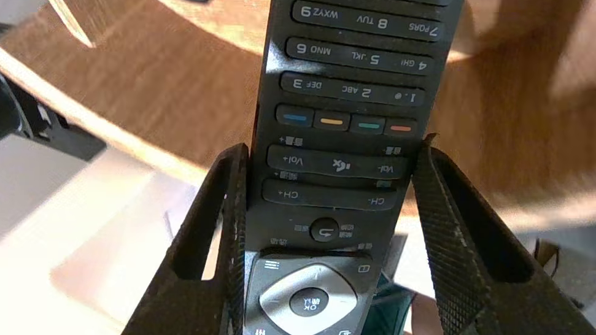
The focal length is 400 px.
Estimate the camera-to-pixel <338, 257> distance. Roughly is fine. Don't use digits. twelve centimetres
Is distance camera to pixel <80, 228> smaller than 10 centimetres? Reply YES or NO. NO
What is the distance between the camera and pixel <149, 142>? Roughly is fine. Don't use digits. twenty-three centimetres
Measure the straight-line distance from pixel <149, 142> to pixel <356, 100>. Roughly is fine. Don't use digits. sixteen centimetres
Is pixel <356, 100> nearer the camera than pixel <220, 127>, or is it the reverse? pixel <356, 100>
